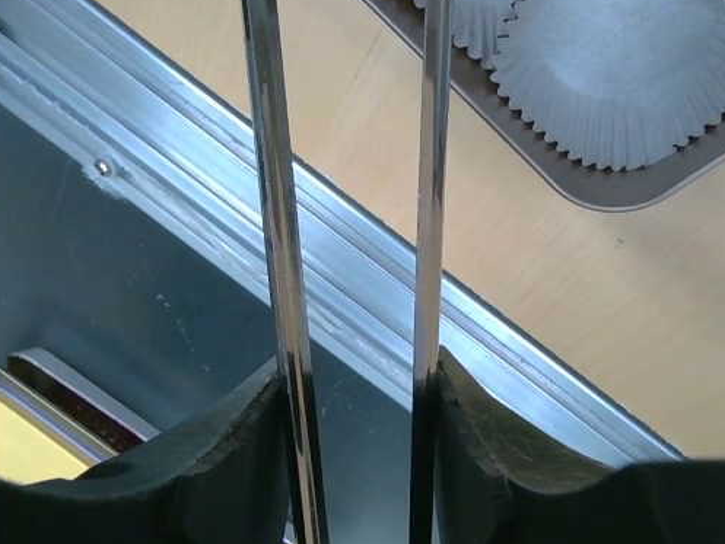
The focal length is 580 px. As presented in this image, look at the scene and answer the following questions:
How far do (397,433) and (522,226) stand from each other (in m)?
0.161

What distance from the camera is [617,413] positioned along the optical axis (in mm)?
259

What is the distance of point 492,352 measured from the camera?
0.270 meters

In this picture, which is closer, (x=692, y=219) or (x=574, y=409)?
(x=692, y=219)

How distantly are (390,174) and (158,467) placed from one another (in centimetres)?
18.2

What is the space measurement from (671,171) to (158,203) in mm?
244

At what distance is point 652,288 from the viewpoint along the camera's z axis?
0.717 feet

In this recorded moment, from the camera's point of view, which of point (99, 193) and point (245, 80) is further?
point (99, 193)

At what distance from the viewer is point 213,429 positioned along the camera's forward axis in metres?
0.092

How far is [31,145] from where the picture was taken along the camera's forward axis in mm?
321

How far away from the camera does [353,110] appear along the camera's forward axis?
9.08 inches

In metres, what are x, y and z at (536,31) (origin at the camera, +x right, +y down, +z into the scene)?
(0.050, -0.070, 0.166)

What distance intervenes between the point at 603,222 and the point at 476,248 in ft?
0.172

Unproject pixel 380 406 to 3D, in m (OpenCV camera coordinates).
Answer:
(0.010, 0.076, 0.325)

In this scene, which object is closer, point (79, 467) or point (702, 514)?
point (702, 514)

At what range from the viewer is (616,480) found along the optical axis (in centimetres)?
3.5

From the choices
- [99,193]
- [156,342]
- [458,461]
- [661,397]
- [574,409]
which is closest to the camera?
[458,461]

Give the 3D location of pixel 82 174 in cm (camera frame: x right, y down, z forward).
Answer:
(-15.2, -5.3, 31.7)

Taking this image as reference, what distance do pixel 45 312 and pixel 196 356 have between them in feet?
0.429

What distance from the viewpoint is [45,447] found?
435 mm

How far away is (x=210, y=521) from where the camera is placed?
70mm

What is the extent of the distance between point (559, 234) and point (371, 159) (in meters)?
0.082

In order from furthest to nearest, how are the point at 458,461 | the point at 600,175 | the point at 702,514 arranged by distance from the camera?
the point at 600,175, the point at 458,461, the point at 702,514
